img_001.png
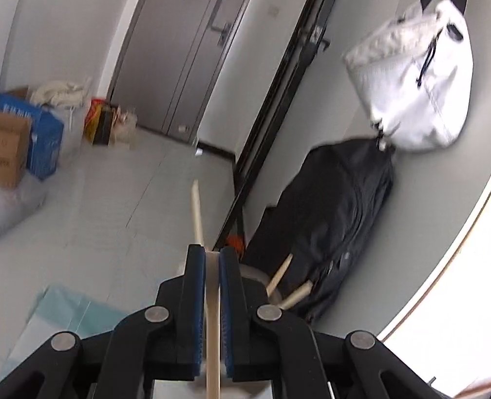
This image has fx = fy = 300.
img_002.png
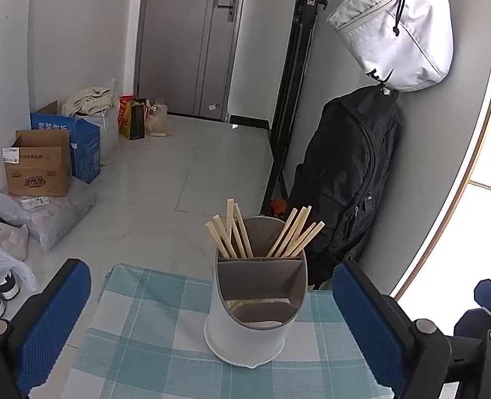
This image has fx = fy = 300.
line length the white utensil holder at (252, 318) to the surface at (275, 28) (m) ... 2.39
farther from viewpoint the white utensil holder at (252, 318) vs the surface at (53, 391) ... surface at (53, 391)
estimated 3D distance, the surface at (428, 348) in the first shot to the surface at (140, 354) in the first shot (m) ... 0.61
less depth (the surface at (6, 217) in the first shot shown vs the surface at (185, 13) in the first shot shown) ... surface at (6, 217) in the first shot shown
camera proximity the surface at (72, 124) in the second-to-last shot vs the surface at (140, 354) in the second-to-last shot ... surface at (140, 354) in the second-to-last shot
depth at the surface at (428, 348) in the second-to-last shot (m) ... 0.46
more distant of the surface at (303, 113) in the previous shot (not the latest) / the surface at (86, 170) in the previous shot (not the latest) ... surface at (86, 170) in the previous shot (not the latest)
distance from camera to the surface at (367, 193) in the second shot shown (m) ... 0.58
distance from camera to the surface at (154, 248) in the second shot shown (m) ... 1.11
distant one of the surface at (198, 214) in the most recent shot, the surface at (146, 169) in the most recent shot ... surface at (146, 169) in the most recent shot
